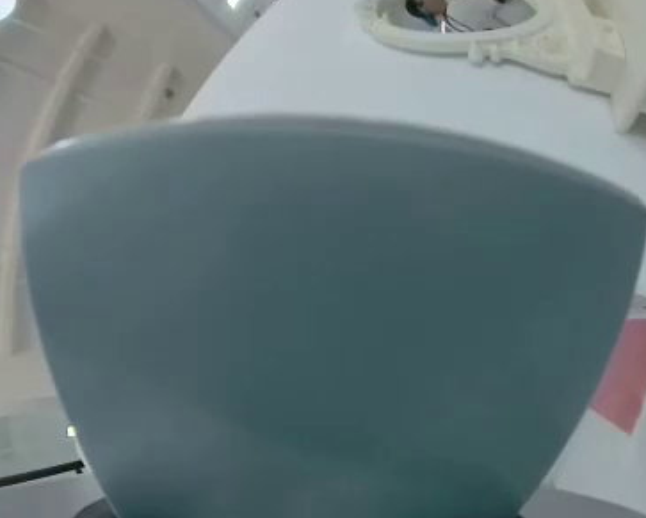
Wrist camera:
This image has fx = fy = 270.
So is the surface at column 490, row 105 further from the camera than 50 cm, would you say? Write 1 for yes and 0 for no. 1
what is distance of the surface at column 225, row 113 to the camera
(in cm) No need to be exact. ~129 cm
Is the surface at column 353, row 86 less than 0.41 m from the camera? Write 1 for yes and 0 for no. 0
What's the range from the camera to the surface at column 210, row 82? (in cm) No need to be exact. ~147 cm
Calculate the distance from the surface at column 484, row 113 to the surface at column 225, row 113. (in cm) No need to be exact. ~115 cm
